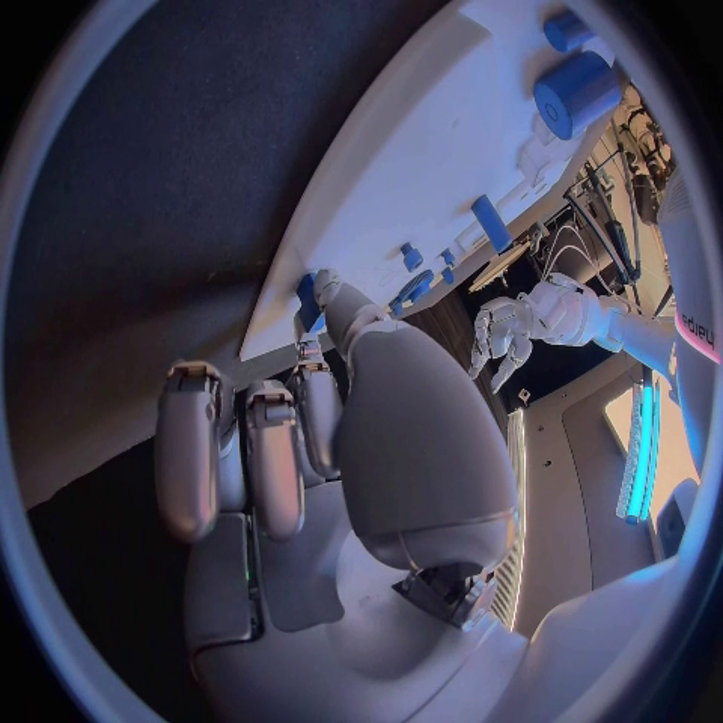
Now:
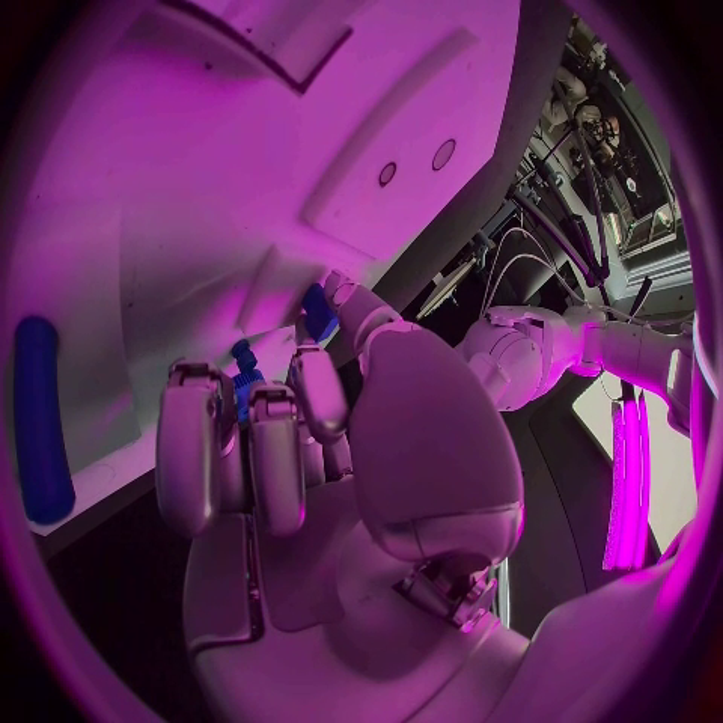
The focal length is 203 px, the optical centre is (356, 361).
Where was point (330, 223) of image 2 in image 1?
[503, 209]
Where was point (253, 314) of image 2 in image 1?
[469, 234]
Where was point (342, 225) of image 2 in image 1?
[504, 210]
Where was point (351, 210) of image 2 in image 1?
[509, 206]
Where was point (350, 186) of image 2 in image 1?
[514, 198]
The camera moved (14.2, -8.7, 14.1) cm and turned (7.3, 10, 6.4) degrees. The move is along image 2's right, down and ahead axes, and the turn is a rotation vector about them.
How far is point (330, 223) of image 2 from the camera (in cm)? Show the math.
Same point in image 1: (503, 209)
Lens distortion: too large to triangulate
Depth by eye ≈ 9.1 cm
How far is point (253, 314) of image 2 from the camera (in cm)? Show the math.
Same point in image 1: (469, 234)
Lens distortion: too large to triangulate
Depth by eye ≈ 10.2 cm
